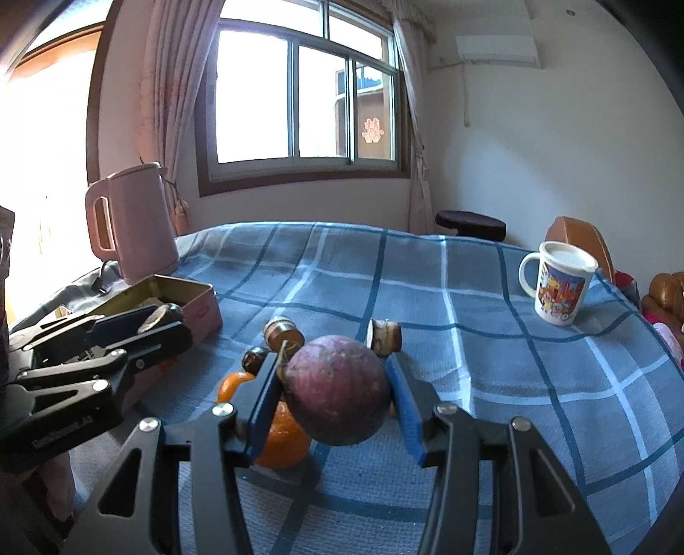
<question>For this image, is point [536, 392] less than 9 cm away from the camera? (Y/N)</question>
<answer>N</answer>
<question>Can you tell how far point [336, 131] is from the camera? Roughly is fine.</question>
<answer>That's 165 cm.</answer>
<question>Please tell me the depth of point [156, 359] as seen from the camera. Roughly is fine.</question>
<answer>Point [156, 359] sits about 11 cm away.</answer>
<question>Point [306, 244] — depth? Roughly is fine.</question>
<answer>46 cm.</answer>
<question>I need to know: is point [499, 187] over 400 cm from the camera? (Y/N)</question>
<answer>N</answer>
